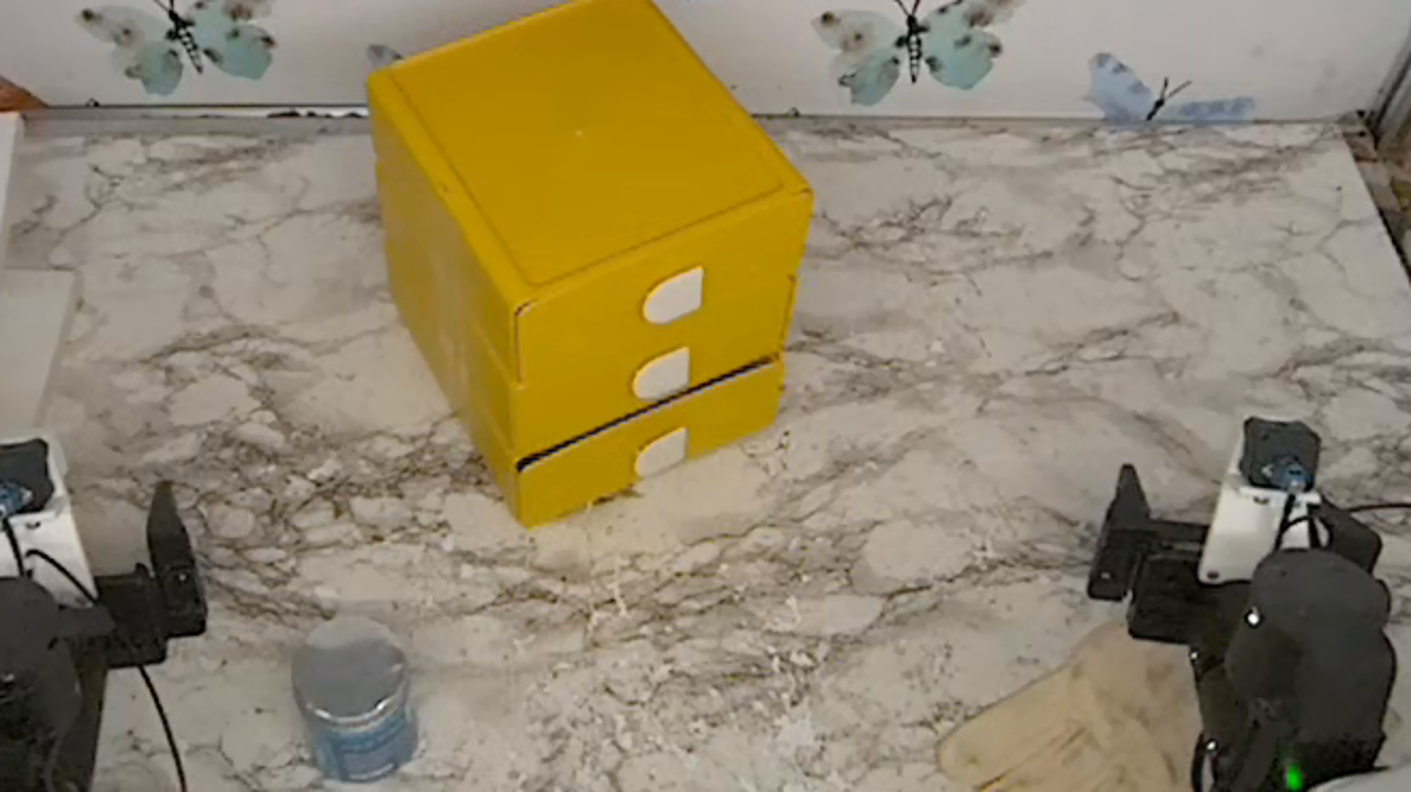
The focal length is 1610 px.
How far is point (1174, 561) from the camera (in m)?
0.840
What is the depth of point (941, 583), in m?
0.991
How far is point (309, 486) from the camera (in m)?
1.038
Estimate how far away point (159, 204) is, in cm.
119.1
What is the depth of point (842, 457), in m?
1.054
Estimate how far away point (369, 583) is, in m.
0.995
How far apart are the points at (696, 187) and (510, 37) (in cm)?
16.2
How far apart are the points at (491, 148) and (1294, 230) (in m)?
0.632
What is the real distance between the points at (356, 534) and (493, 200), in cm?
25.4
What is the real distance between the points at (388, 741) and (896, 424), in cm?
40.1
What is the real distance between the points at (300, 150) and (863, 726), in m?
0.597
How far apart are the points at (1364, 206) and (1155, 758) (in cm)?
50.2
